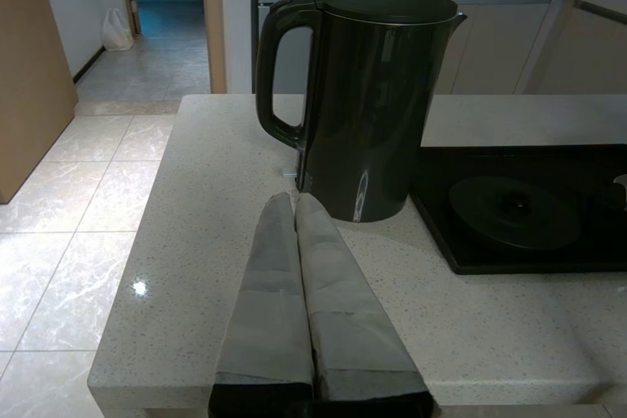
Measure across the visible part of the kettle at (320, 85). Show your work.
Real size ~ 18.3 cm
Edges: (257, 64), (425, 120)
Apparent size = sqrt((425 - 257)**2 + (120 - 64)**2) = 177 px
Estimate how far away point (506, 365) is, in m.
0.336
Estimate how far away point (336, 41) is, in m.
0.378
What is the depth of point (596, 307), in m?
0.383
